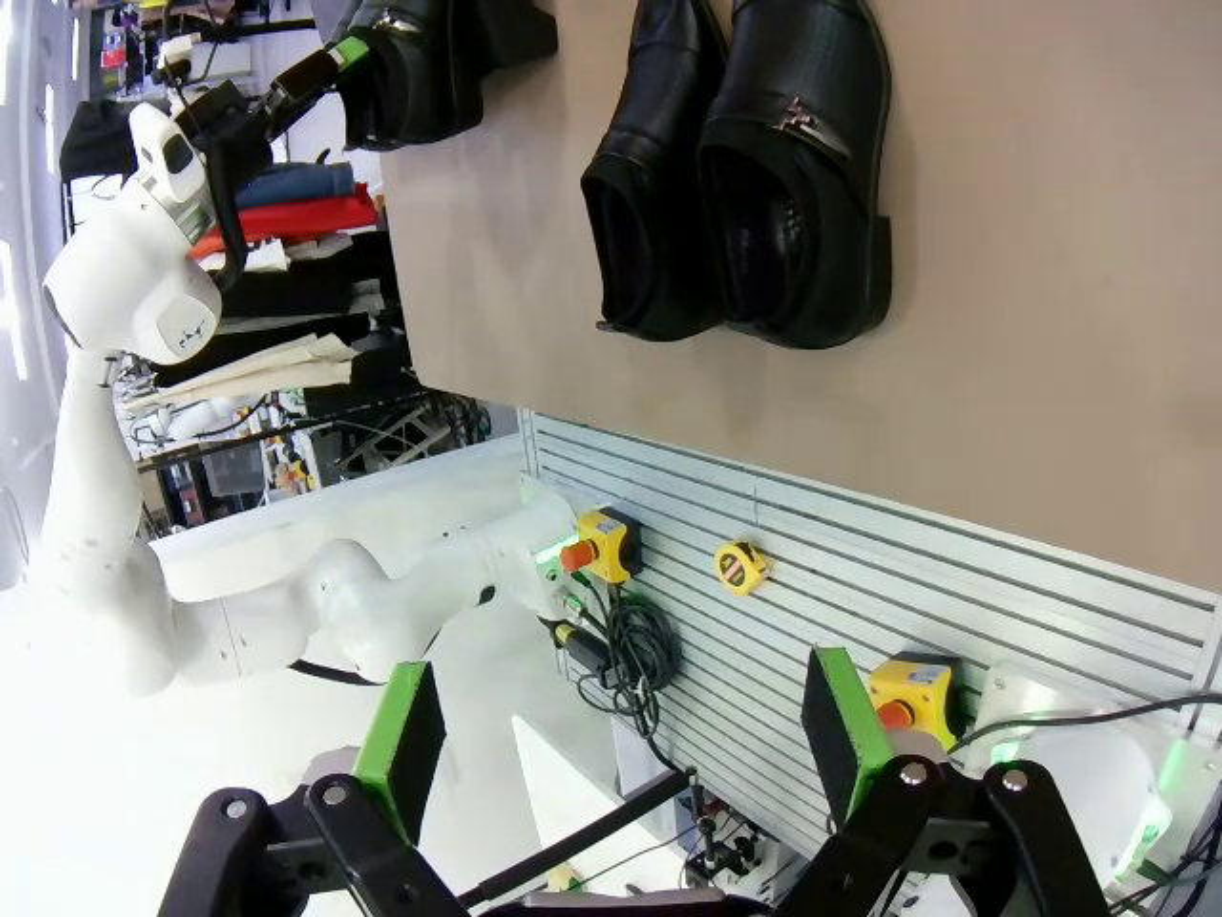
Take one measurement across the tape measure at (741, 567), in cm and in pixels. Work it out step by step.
Physical size ≈ 5.9 cm
Endpoints: (720, 547), (757, 583)
Size in the image = √((757 − 720)² + (583 − 547)²) = 52 px
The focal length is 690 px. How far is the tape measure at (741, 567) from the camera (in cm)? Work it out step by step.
Depth = focal length × physical size / size in the image = 690 × 5.9 / 52 = 78.3 cm
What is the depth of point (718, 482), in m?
0.78
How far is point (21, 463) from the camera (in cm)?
290.4
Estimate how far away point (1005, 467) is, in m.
0.35
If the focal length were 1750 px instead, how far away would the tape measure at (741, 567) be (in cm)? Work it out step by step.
Depth = focal length × physical size / size in the image = 1750 × 5.9 / 52 = 198.6 cm
